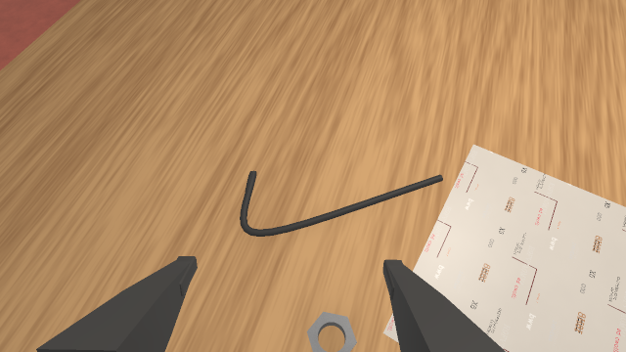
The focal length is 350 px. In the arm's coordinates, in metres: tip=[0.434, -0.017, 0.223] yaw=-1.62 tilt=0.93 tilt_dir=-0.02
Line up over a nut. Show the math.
Nut: at (335, 323)
Where the gripper would land, going straight down: (305, 315)
Offset right in the image ≈ 0.024 m
Offset up in the image ≈ -0.008 m
Image right, in the arm's axes = (cos(yaw), sin(yaw)) = (cos(-1.62), sin(-1.62)) = (-0.049, -0.999)
Image up, in the arm's axes = (-sin(yaw), cos(yaw)) = (0.999, -0.049)
Move = offset right × image right + offset up × image up = 0.024 × (-0.049, -0.999) + (-0.008) × (0.999, -0.049) = (-0.009, -0.024) m
New position = tip + move = (0.434, -0.017) + (-0.009, -0.024) = (0.425, -0.041) m
Distance to move = √((-0.009)² + (-0.024)²) = 0.026 m
Already lined up (within 0.02 m)? 0.026 ≥ 0.02, so no
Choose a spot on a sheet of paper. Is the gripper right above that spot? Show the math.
Sheet of paper: at (529, 259)
Where the gripper would land, going straight down: (305, 315)
Offset right in the image ≈ 0.189 m
Offset up in the image ≈ 0.046 m
Image right, in the arm's axes = (cos(yaw), sin(yaw)) = (cos(-1.62), sin(-1.62)) = (-0.049, -0.999)
Image up, in the arm's axes = (-sin(yaw), cos(yaw)) = (0.999, -0.049)
Move = offset right × image right + offset up × image up = 0.189 × (-0.049, -0.999) + 0.046 × (0.999, -0.049) = (0.037, -0.191) m
New position = tip + move = (0.434, -0.017) + (0.037, -0.191) = (0.471, -0.208) m
Distance to move = √(0.037² + (-0.191)²) = 0.195 m
Lined up (within 0.02 m)? 0.195 ≥ 0.02, so no
